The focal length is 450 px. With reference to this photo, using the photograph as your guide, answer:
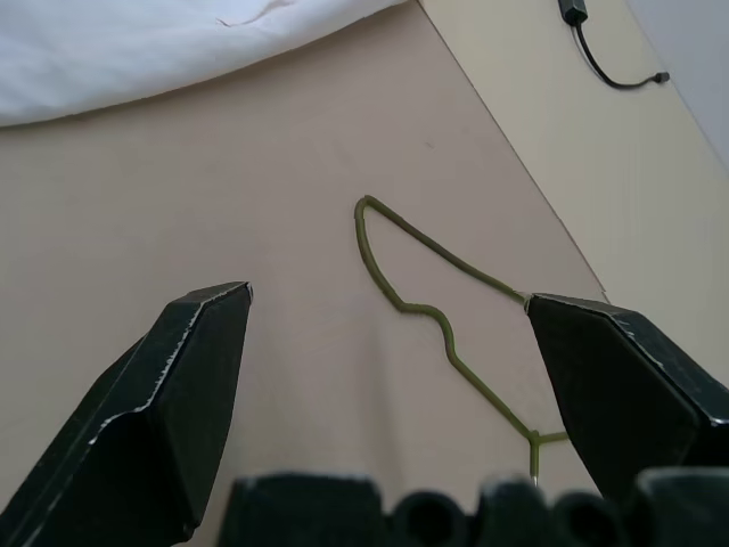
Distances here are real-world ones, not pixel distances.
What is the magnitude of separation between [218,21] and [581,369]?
0.697 ft

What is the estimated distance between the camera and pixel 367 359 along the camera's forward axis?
8.03 inches

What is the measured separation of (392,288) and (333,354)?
48 mm

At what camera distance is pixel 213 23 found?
20.5 cm

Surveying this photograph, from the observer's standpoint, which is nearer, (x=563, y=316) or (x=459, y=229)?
(x=563, y=316)

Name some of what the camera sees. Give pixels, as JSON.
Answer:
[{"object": "hanger", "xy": [425, 308]}]

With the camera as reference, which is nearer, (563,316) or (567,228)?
(563,316)

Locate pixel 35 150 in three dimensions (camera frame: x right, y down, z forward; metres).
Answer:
(-0.115, -0.043, 0.158)

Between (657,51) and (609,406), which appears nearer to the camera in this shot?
(609,406)

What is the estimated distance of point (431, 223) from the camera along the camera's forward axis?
0.845ft

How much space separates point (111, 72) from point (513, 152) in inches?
10.45

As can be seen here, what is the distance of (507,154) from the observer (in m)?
0.33

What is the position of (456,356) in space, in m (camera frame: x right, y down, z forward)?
(0.049, 0.043, 0.231)

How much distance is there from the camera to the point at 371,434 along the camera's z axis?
19.2 cm

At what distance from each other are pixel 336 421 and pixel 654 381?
14.0 centimetres

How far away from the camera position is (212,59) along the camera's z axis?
200 millimetres

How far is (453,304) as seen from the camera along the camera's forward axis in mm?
245

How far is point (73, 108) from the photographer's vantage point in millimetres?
164
